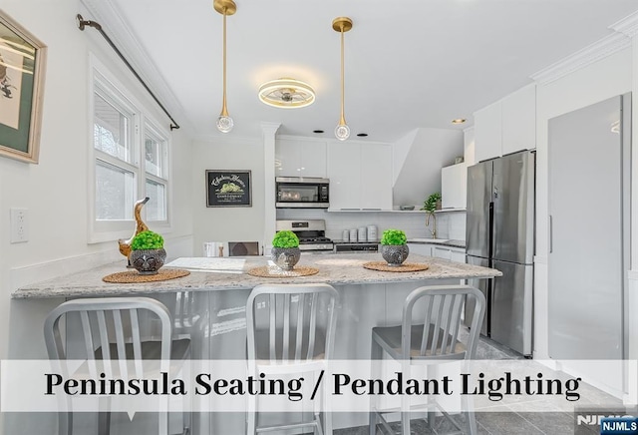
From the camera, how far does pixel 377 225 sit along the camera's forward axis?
5.27 metres

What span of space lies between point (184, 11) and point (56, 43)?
26.3 inches

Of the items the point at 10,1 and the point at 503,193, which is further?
the point at 503,193

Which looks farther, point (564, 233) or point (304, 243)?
point (304, 243)

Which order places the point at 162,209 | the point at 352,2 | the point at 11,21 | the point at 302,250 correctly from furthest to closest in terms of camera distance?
the point at 302,250, the point at 162,209, the point at 352,2, the point at 11,21

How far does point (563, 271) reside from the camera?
247 cm

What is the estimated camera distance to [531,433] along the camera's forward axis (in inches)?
72.6

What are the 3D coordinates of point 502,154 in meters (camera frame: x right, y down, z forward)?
(1.78, -0.61, 3.17)

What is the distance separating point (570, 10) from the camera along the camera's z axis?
1856 mm

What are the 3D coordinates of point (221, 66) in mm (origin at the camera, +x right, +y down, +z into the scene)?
(-750, -1165, 2523)

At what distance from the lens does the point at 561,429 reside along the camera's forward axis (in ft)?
6.18

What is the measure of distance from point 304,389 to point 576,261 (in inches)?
83.5

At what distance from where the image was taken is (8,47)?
3.89 feet

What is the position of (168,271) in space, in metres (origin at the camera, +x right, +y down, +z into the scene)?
(-0.75, 0.27, 1.63)

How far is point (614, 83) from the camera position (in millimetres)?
2215

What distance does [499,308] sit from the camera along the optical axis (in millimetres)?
3059

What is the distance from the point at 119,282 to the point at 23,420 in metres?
0.65

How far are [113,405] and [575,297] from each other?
298cm

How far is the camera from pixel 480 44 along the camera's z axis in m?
2.21

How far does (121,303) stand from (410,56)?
7.70ft

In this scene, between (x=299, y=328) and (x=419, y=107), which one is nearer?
(x=299, y=328)

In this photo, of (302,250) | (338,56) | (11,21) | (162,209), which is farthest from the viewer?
(302,250)

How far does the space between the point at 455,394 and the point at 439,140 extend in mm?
3453
